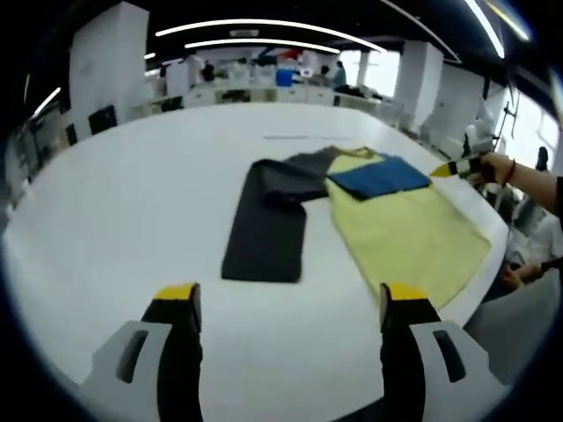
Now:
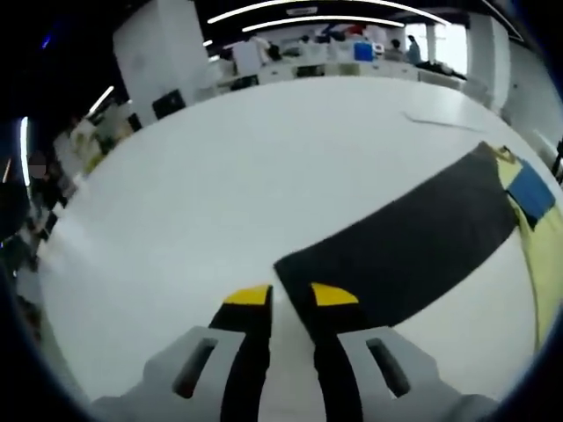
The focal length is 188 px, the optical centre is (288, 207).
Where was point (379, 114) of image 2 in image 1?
[244, 136]
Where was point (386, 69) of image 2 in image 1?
[302, 94]
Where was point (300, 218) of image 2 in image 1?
[160, 202]
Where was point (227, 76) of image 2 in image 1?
[158, 96]
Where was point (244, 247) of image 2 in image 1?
[131, 218]
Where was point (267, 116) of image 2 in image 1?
[167, 141]
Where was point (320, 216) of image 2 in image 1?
[169, 200]
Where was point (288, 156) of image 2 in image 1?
[167, 169]
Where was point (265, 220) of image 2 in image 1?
[143, 204]
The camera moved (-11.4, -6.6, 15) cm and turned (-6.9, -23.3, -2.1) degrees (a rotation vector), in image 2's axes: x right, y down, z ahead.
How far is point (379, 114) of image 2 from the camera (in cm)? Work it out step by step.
Match in image 1: (244, 136)
Lens distortion: too large to triangulate
Depth ≈ 33.8 cm
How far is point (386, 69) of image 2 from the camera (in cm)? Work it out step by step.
Match in image 1: (302, 94)
Lens distortion: too large to triangulate
Depth ≈ 150.1 cm
